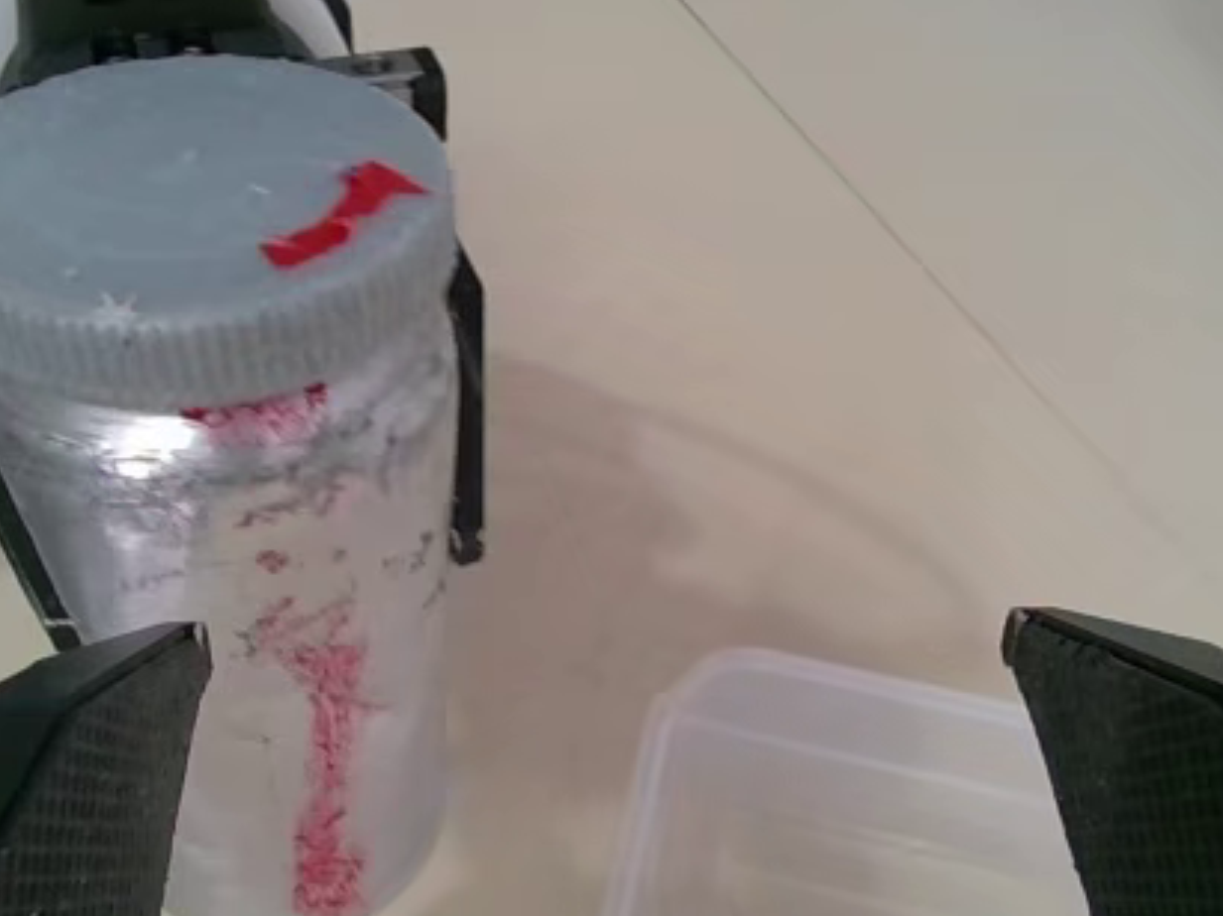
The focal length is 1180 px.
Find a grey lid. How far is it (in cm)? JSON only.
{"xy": [102, 209], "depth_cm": 10.4}
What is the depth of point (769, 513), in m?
0.316
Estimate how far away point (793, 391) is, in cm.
35.1
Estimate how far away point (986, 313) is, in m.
0.380
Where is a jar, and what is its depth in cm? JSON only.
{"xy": [188, 260], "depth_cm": 10.0}
